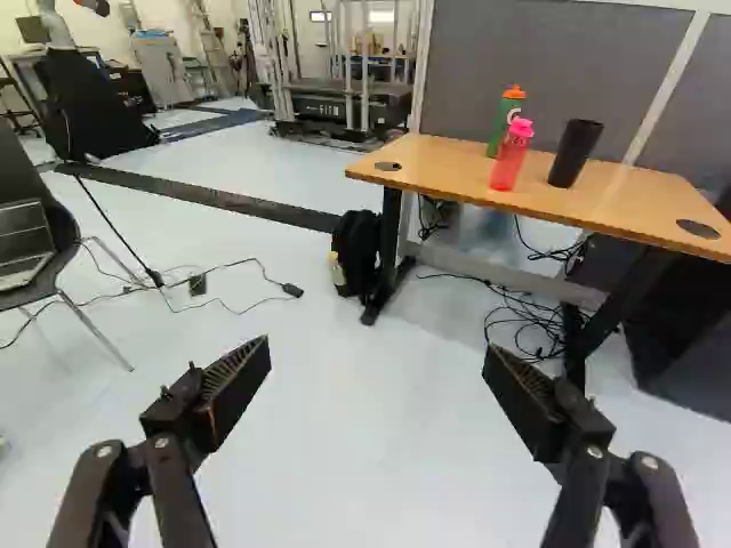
Let me know the depth of the spot at pixel [618, 417]. No need to be exact. Spell it out.
one thousand five millimetres
depth from camera for the spot at pixel [166, 260]
No need to be exact. Spell it out.
one thousand six hundred thirty-three millimetres
Along the viewing direction, how far away is the spot at pixel [197, 523]? No need to be exact. Spell it out.
seventy-seven millimetres
